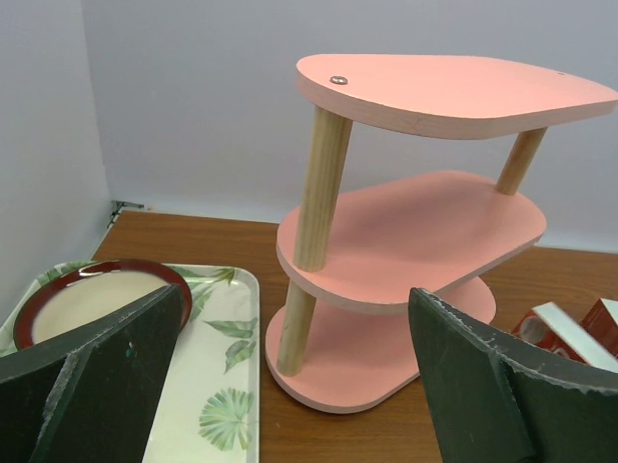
<question>Please report the distance between the lens and the spot at pixel column 192, row 32.
a: 60.8 centimetres
b: 29.6 centimetres</question>
<answer>a</answer>
<question>Need depth of the spot at pixel column 210, row 274 from the camera.
a: 242.2 centimetres
b: 121.3 centimetres
c: 60.7 centimetres</question>
<answer>c</answer>
<question>What is the distance between the spot at pixel column 403, row 452 and the spot at pixel column 192, row 32, measured point to point?
a: 65.0 centimetres
b: 98.8 centimetres</question>
<answer>a</answer>
<question>30 centimetres — is the spot at pixel column 100, row 226 closer than that to the camera?
a: No
b: Yes</question>
<answer>a</answer>
